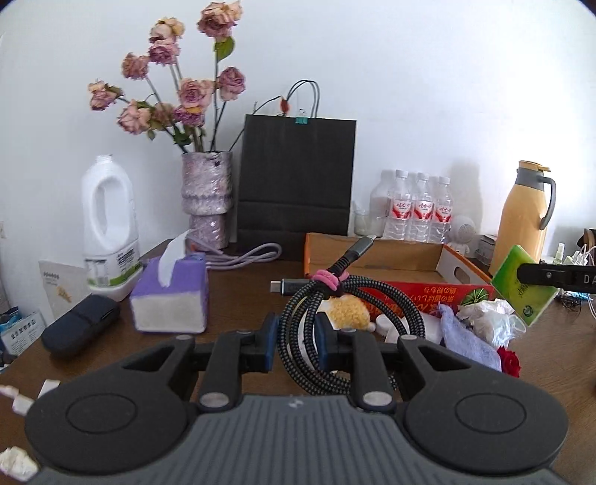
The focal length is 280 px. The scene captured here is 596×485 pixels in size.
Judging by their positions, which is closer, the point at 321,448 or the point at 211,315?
the point at 321,448

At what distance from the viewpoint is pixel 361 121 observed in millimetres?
637

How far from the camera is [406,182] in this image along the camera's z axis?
2.171 feet

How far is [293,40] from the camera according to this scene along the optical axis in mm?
570

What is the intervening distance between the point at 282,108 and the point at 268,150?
11.3cm

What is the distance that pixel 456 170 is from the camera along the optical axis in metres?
0.665

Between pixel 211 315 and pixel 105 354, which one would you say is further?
pixel 211 315

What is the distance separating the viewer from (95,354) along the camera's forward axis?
0.272 metres

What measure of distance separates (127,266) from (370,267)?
0.481 metres

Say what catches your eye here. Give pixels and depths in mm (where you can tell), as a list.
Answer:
- brown table (238, 283): 505 mm
- pink tie (328, 280)
- red rose (509, 360): 250 mm
- open cardboard box (462, 274): 479 mm
- coiled braided cable (346, 317)
- purple tissue box (170, 294): 318 mm

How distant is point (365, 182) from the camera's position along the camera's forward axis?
68.9 centimetres

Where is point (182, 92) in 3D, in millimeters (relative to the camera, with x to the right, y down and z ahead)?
(-219, -300, 437)

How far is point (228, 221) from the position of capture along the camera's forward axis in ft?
2.200

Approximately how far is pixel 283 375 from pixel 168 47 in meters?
0.559

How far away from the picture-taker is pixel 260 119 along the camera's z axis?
55.5 cm

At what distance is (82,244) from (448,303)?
105.9 cm

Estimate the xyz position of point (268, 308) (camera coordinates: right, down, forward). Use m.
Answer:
(-0.046, 0.090, 0.427)

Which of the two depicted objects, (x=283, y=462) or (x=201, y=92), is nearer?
(x=283, y=462)
